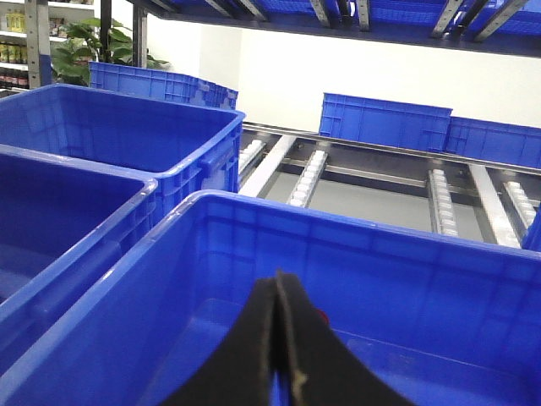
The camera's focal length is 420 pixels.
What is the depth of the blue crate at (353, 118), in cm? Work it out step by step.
Actual size ≈ 41.7 cm
Edges: (322, 115), (446, 130)
Size in the image = √((446 − 322)² + (130 − 115)²) = 125 px
Distance = focal length × actual size ÷ size in the image = 420 × 41.7 ÷ 125 = 140.1 cm
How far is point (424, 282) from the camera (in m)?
0.461
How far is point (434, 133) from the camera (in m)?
1.411
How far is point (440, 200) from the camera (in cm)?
92.9
